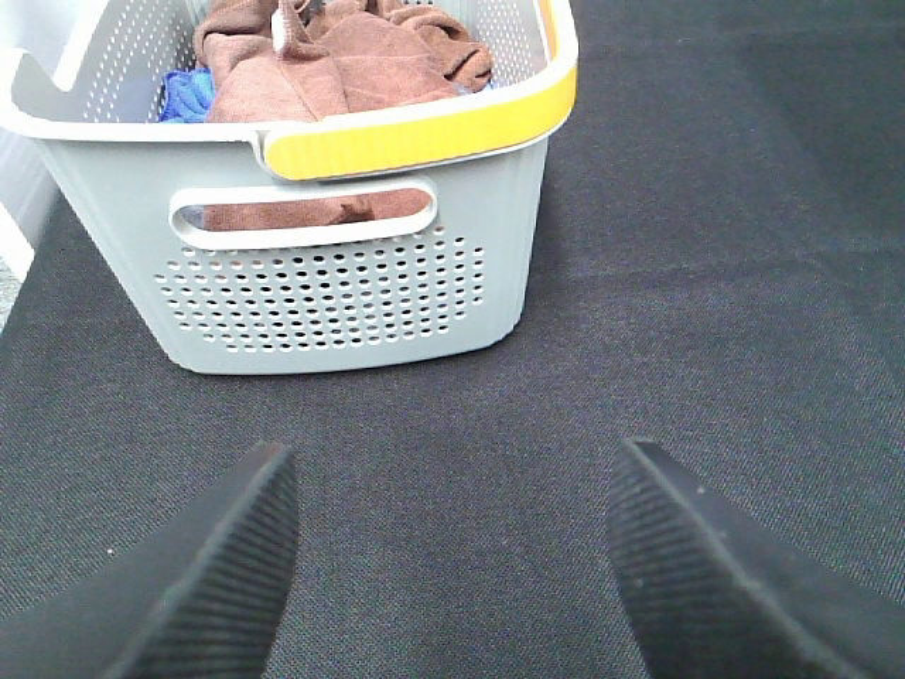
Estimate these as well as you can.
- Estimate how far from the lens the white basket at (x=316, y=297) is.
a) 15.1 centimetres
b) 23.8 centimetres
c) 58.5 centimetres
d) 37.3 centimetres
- d
